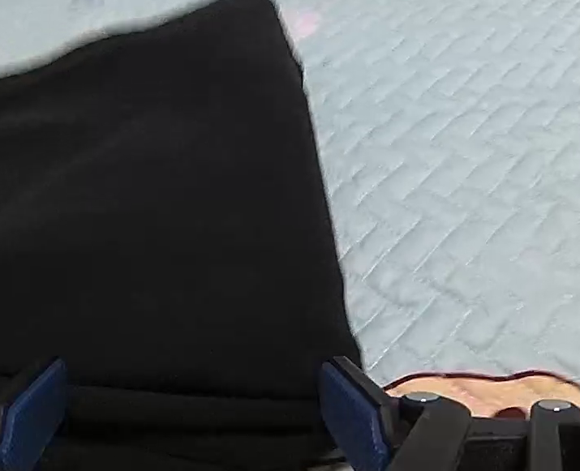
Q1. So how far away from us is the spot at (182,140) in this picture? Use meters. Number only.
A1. 0.251

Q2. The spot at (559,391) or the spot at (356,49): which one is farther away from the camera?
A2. spot at (356,49)

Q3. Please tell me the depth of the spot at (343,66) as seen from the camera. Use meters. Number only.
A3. 0.359

